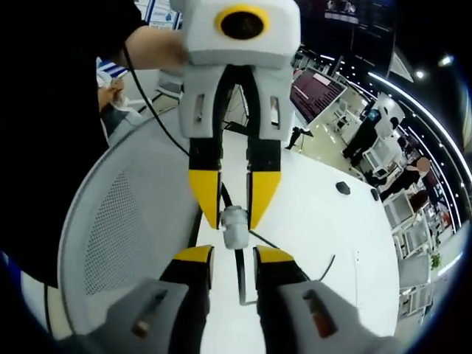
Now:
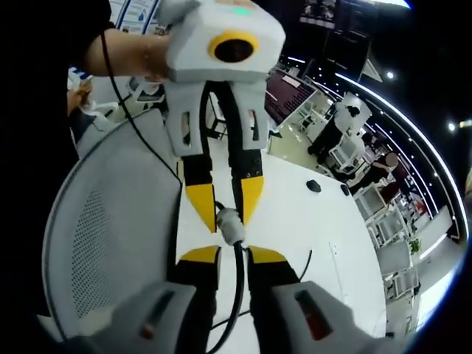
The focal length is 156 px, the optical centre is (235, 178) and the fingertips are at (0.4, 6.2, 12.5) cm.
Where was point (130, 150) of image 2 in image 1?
[156, 143]
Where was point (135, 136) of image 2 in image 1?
[161, 130]
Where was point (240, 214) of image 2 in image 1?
[249, 210]
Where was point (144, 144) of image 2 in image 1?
[170, 137]
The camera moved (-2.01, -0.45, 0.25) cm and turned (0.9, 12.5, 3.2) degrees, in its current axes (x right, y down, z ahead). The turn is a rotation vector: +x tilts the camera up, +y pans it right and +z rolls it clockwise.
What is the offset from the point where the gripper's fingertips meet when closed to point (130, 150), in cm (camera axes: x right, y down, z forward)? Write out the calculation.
Match in image 1: (156, 143)
Lens distortion: too large to triangulate
Depth ~ 19.9 cm
Right of the camera ~ -16.1 cm
Down from the camera ~ -4.3 cm
From the fingertips = (right, down, depth) - fingertips = (-16.1, -4.3, 19.9) - (0.4, 6.2, 12.5) = (-16.5, -10.5, 7.4) cm
Between the fingers? no
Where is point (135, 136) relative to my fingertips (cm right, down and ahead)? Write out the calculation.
Match in image 1: (161, 130)
Lens distortion: too large to triangulate
Depth ~ 20.5 cm
Right of the camera ~ -15.9 cm
Down from the camera ~ -6.7 cm
From the fingertips = (right, down, depth) - fingertips = (-15.9, -6.7, 20.5) - (0.4, 6.2, 12.5) = (-16.3, -12.9, 8.0) cm
Between the fingers? no
